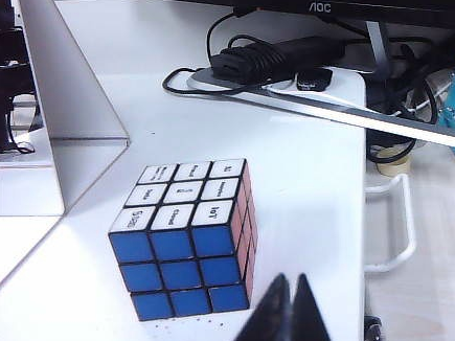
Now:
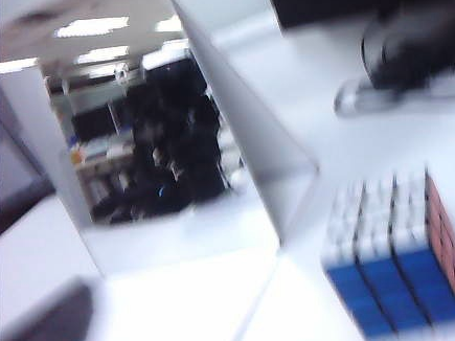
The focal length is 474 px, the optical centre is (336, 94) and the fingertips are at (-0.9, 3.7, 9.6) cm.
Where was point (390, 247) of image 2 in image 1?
[188, 228]
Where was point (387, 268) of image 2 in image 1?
[180, 248]
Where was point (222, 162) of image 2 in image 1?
[12, 116]
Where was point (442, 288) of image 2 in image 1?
[231, 270]
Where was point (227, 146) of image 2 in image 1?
[25, 100]
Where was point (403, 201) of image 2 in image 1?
[214, 187]
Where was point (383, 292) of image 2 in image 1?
[168, 269]
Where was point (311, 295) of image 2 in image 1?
[86, 269]
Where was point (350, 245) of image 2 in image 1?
[146, 223]
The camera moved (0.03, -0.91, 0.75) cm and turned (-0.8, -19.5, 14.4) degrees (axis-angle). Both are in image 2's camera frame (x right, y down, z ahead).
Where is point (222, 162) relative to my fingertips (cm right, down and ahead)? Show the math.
Match in image 1: (12, 116)
Lens distortion: small
With the camera's turn undone = (12, 116) rotated by (0.8, 19.5, -14.4) degrees = (221, 157)
Shift in y = 157 - 162 = -5 px, too small to triangulate
Depth by eye ≈ 35.3 cm
Right of the camera = (x - centre x) × depth / focal length = (222 - 336) × 35.3 / 474 = -8.5 cm
Down from the camera = (y - centre y) × depth / focal length = (162 - 94) × 35.3 / 474 = 5.1 cm
Offset = (right, down, depth) - fingertips = (-8.5, 5.1, 35.3) - (-0.9, 3.7, 9.6) = (-7.6, 1.4, 25.7) cm
Between the fingers? no
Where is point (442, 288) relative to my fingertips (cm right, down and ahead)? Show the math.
Match in image 1: (231, 270)
Lens distortion: small
With the camera's turn undone = (231, 270) rotated by (0.8, 19.5, -14.4) degrees = (439, 263)
Shift in y = 263 - 288 = -25 px
Pixels from centre = 263 - 94 = 169 px
Depth = (focal length × move down - pixels from centre × move ahead) / shift = (474 × (-0.91) - 169 × 0.75) / (-25) = (-431.34 - 126.75) / (-25) = -558.09 / (-25) = 22.3 cm
Right of the camera = (x - centre x) × depth / focal length = (442 - 336) × 22.3 / 474 = 5.0 cm
Down from the camera = (y - centre y) × depth / focal length = (288 - 94) × 22.3 / 474 = 9.1 cm
Offset = (right, down, depth) - fingertips = (5.0, 9.1, 22.3) - (-0.9, 3.7, 9.6) = (5.9, 5.4, 12.7) cm
Between the fingers? no
